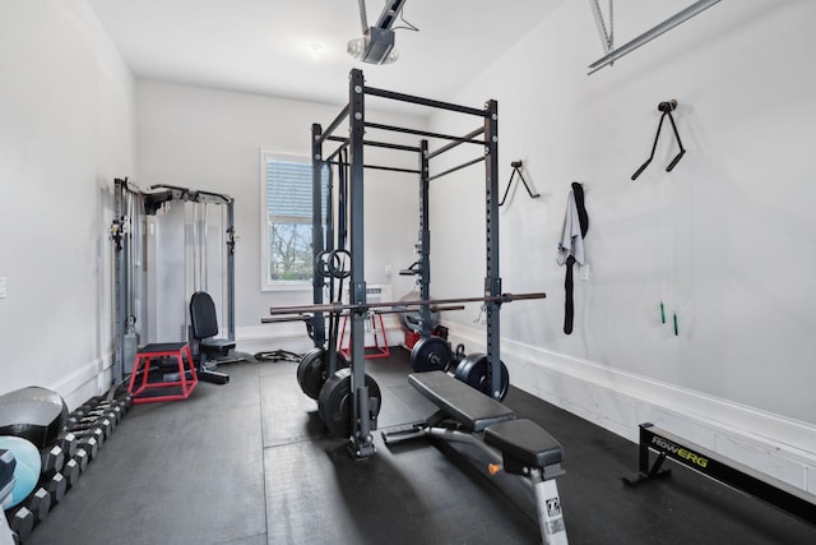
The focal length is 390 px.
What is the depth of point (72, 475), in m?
2.121
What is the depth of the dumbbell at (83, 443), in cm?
239.8
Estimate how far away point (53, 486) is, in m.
1.957
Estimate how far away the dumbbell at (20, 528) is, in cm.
167.5
